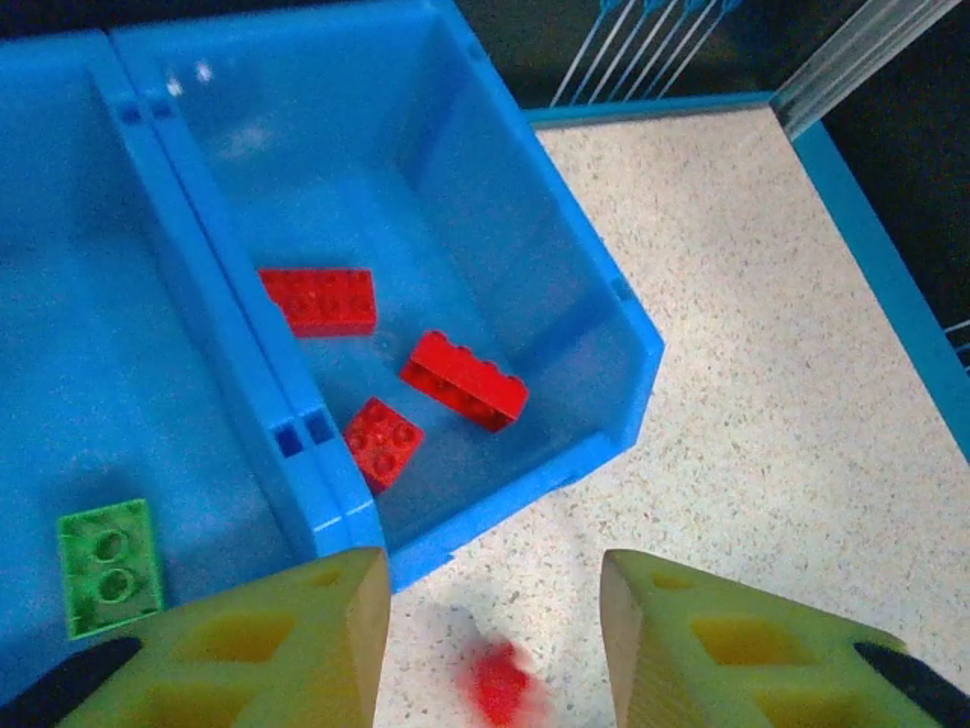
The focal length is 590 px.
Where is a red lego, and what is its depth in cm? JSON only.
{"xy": [466, 382], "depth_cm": 30.5}
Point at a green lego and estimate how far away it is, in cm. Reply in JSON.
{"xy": [109, 560], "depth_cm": 23.7}
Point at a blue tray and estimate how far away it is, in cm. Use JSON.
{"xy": [355, 135], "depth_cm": 32.8}
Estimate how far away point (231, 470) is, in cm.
28.3
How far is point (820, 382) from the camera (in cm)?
43.9
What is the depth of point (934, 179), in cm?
50.3
